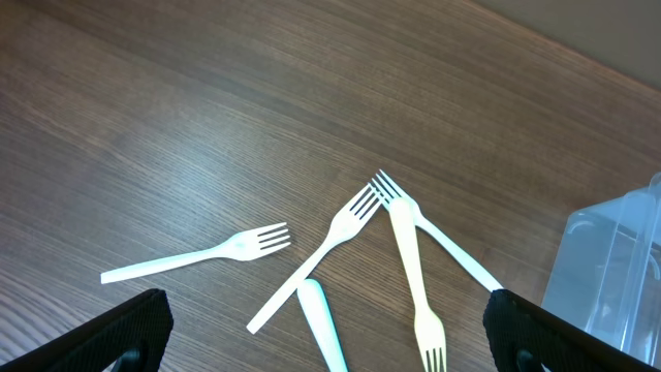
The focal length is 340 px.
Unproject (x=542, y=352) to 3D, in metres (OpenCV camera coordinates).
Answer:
(0.046, 0.036, 0.071)

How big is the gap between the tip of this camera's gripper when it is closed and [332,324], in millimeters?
217

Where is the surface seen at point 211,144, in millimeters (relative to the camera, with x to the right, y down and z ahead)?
(-120, -43, 336)

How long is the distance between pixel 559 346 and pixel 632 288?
9.61 inches

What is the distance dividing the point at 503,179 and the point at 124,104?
0.403 m

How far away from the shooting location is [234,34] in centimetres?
37.6

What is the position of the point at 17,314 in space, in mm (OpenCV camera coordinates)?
(-263, 107, 278)

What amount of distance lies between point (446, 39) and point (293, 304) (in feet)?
1.137

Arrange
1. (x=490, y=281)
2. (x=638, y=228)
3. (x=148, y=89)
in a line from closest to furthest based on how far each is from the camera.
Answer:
(x=638, y=228) → (x=490, y=281) → (x=148, y=89)

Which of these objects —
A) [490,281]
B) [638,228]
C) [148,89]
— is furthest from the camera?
[148,89]

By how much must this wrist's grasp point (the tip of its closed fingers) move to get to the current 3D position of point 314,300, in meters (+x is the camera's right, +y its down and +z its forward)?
(-0.014, 0.067, 0.202)

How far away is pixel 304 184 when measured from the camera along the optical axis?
0.334 metres

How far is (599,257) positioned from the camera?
283 mm

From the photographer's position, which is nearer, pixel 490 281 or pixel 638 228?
pixel 638 228

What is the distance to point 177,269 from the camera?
0.984ft

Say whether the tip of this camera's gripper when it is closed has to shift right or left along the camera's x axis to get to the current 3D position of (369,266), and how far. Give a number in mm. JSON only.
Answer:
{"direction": "right", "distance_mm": 37}

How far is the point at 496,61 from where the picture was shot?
40.0 cm

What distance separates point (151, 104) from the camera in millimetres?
342

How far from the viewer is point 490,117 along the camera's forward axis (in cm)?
37.7

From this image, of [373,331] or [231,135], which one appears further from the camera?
[231,135]

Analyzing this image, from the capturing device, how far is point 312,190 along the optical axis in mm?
333

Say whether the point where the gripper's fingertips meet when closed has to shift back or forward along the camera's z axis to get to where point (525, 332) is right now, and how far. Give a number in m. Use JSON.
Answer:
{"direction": "back", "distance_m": 0.018}

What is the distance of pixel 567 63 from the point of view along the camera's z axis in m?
0.409

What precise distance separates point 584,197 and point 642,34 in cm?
19.3

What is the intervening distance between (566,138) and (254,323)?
0.388m

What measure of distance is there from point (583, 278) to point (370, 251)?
0.616ft
